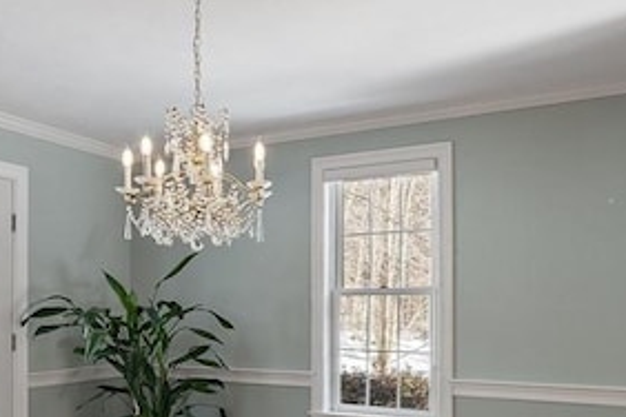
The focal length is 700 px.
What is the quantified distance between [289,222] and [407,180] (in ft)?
2.74

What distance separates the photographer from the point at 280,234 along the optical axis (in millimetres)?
4776

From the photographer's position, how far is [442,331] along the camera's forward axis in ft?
13.8

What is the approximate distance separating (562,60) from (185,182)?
1950mm

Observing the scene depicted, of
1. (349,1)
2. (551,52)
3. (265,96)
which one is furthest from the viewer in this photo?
(265,96)

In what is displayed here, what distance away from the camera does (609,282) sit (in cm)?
383

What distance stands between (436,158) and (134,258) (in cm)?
240

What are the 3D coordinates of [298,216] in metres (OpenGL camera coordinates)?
(-0.10, -0.07, -4.74)

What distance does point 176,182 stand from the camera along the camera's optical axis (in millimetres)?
2796

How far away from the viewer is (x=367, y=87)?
3957 millimetres

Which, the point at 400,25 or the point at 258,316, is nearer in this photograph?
the point at 400,25

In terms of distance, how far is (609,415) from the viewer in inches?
147

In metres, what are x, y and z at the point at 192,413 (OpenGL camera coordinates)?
(-0.87, -1.48, -4.90)

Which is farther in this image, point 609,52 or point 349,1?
point 609,52

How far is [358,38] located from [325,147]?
1.51 m

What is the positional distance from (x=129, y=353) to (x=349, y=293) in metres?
1.48

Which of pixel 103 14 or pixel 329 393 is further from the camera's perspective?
pixel 329 393

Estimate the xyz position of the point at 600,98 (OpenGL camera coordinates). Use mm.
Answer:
(1549, 576, -3970)

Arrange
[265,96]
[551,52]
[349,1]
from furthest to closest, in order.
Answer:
[265,96] → [551,52] → [349,1]

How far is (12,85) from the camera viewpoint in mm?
3816

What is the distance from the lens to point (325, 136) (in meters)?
4.73

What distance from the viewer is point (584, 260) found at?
3.91m

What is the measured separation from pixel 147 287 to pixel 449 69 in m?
2.78
